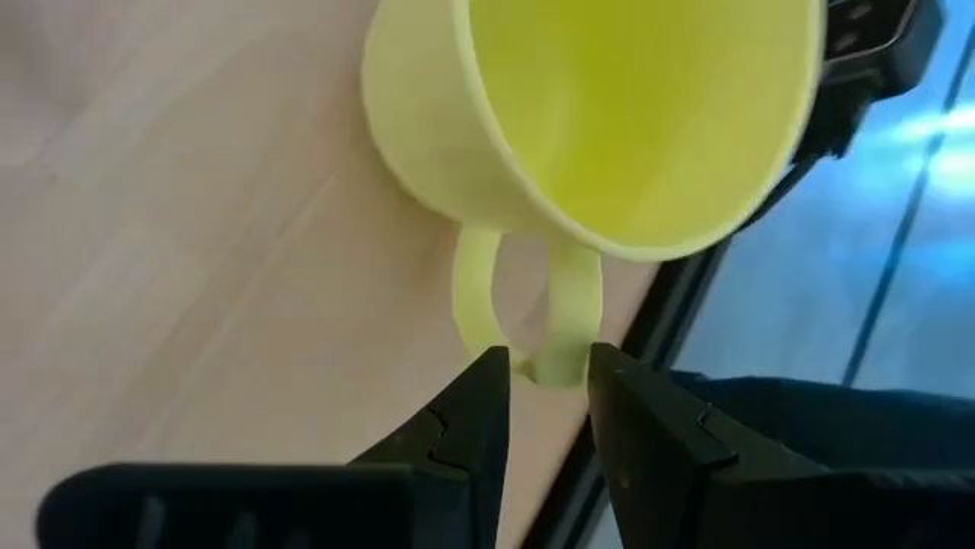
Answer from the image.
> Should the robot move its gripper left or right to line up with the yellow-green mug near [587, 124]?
right
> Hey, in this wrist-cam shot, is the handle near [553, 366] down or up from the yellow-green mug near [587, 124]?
down
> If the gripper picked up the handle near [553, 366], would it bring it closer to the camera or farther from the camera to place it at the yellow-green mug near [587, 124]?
farther
